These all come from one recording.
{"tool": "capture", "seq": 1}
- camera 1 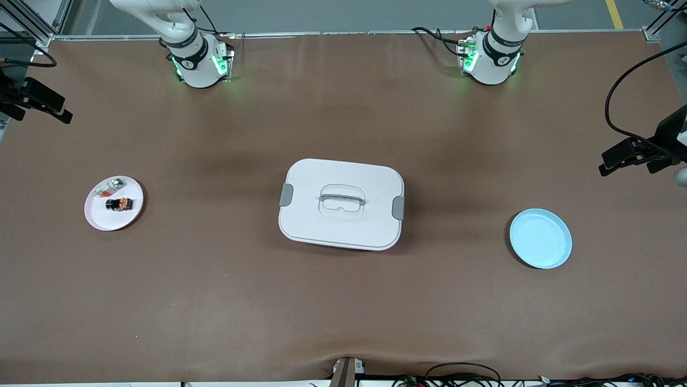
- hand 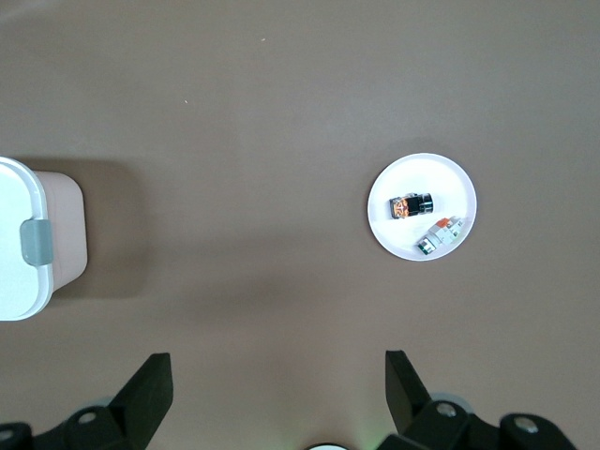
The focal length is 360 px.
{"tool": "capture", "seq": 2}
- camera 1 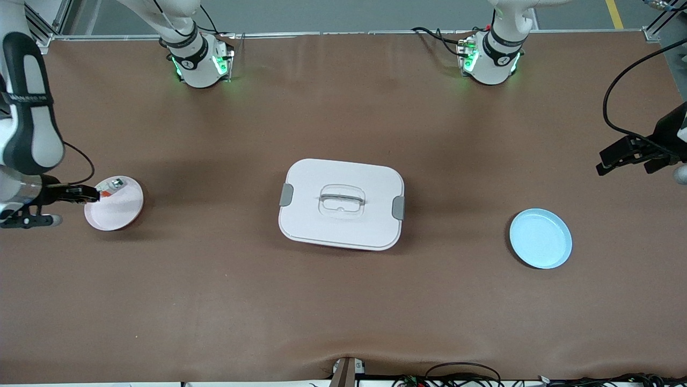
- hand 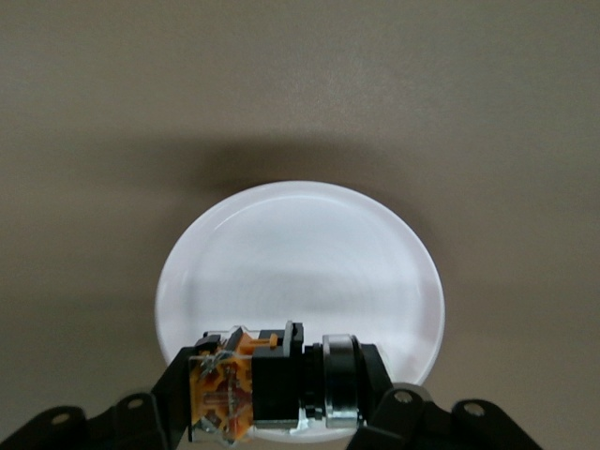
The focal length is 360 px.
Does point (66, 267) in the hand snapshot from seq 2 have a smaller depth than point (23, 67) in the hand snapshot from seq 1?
Yes

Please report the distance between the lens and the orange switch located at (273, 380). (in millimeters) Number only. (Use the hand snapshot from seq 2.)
134

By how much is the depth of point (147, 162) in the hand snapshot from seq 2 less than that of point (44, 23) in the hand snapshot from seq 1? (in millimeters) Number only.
386

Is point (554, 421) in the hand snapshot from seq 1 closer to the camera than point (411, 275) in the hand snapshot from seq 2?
No

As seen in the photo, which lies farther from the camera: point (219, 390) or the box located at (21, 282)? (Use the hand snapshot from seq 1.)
point (219, 390)

